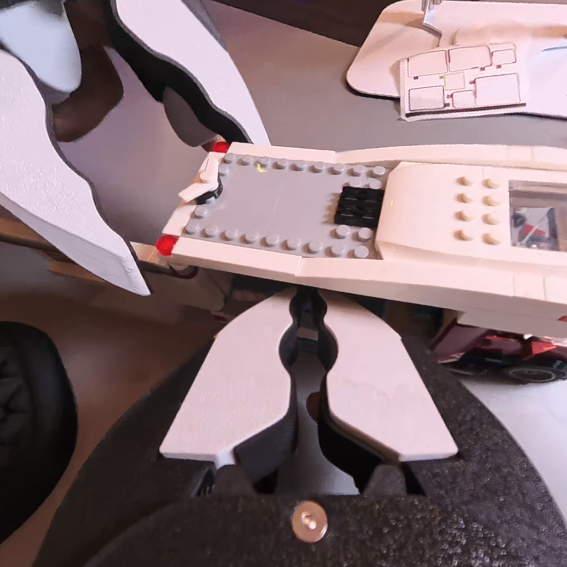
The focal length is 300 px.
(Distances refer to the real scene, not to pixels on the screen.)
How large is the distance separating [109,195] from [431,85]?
0.284 meters

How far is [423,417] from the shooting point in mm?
66

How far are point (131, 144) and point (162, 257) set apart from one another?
0.226 metres

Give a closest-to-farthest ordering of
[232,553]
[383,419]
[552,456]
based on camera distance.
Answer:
[232,553] → [383,419] → [552,456]

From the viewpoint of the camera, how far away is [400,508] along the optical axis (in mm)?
46

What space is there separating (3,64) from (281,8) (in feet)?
1.300

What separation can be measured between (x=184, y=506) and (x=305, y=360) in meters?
0.121

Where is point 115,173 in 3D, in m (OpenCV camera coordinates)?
(-0.142, -0.091, 0.285)

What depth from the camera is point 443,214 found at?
0.321ft

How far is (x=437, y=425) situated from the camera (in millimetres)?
63

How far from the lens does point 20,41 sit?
0.125 metres

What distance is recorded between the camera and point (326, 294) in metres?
0.116

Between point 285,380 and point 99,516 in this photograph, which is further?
point 285,380

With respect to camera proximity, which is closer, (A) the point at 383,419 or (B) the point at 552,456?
(A) the point at 383,419

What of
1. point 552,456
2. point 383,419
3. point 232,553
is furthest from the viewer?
point 552,456

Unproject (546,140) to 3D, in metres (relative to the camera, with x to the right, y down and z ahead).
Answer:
(0.195, -0.104, 0.216)

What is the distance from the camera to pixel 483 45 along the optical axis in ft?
0.870

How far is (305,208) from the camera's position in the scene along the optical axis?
118 millimetres

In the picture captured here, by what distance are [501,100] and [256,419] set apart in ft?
0.992

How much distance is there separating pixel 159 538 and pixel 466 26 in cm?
41.2

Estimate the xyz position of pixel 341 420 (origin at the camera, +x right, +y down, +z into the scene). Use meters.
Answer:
(0.014, 0.032, 0.066)

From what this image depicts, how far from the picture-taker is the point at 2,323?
204 mm

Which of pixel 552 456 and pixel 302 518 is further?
pixel 552 456
